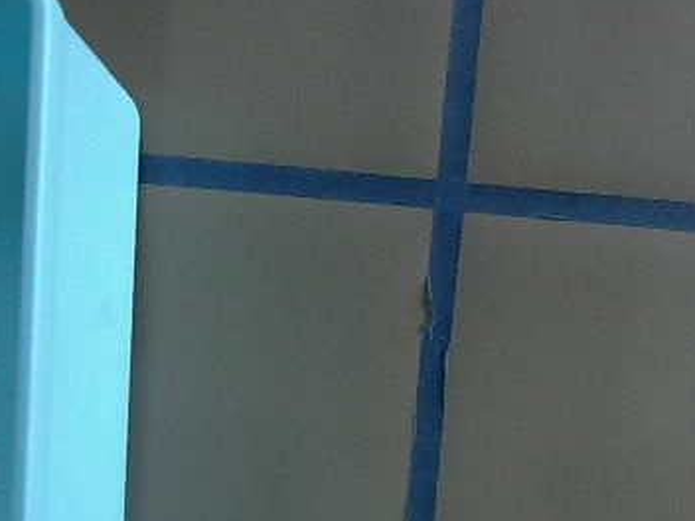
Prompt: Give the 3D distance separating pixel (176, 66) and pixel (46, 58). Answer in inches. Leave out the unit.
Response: 4.3

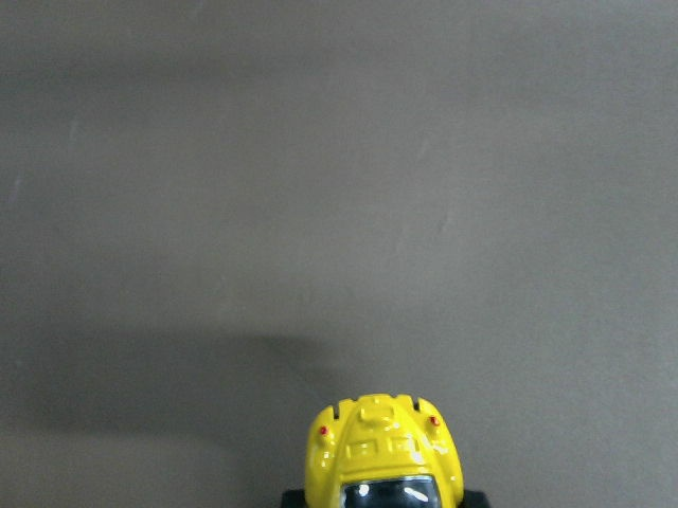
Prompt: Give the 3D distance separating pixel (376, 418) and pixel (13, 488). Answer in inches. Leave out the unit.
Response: 6.6

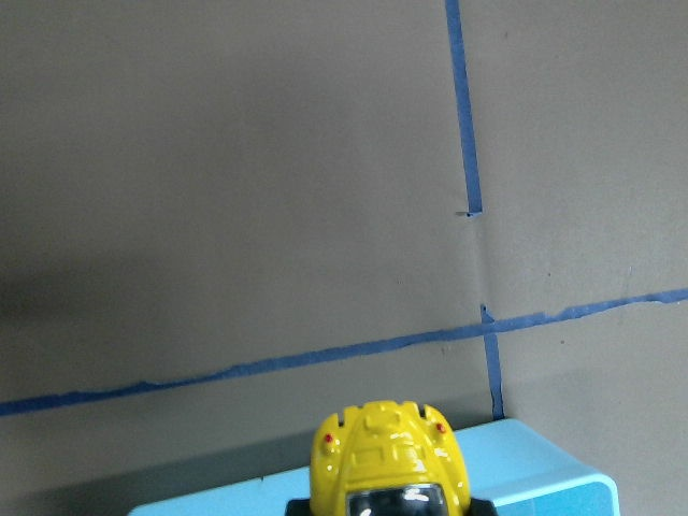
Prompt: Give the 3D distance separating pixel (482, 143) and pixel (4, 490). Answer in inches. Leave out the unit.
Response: 16.7

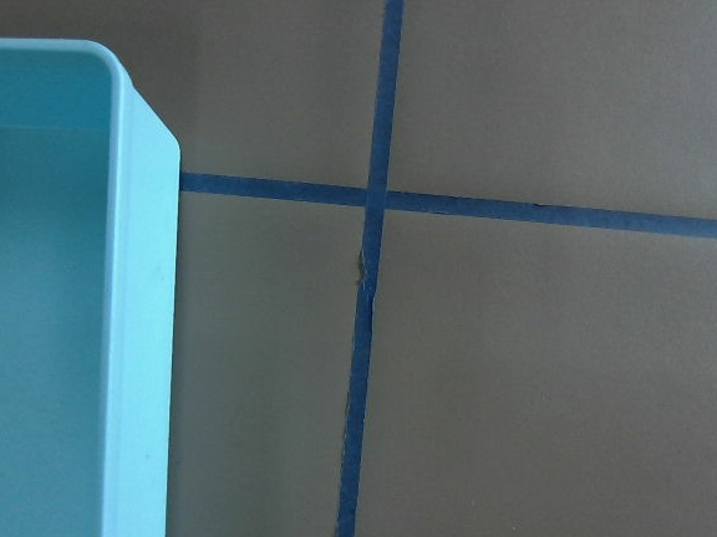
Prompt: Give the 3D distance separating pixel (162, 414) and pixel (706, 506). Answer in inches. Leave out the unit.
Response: 11.8

